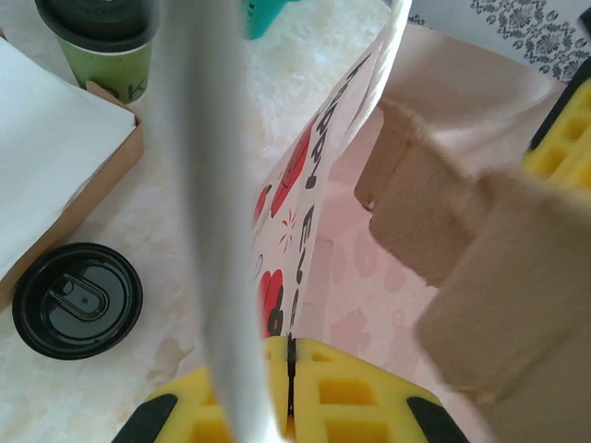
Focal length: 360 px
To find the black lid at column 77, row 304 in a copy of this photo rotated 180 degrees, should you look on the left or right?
right
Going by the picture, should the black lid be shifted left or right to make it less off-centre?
right
